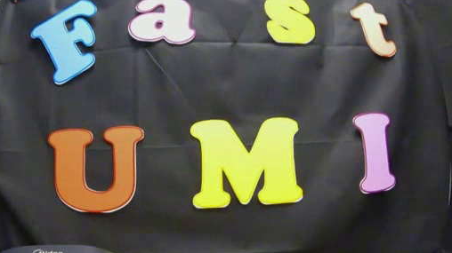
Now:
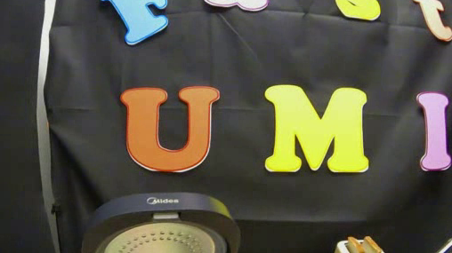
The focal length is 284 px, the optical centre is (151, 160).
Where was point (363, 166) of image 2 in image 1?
[297, 196]
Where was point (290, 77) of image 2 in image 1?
[216, 111]
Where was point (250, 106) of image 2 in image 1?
[175, 143]
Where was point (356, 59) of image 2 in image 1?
[287, 87]
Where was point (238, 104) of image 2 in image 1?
[163, 142]
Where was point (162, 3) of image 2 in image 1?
[90, 40]
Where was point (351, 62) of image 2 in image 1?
[281, 90]
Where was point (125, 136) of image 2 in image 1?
[54, 178]
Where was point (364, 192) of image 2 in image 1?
[299, 221]
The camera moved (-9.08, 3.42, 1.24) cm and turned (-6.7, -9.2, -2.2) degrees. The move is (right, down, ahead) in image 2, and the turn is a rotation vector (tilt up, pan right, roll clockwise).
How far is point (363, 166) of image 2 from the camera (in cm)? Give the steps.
Match in image 1: (297, 196)
Lens distortion: too large to triangulate
Depth by eye: about 70.1 cm
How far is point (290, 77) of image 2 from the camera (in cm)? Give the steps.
Match in image 1: (216, 111)
Lens distortion: too large to triangulate
Depth by eye: about 77.7 cm
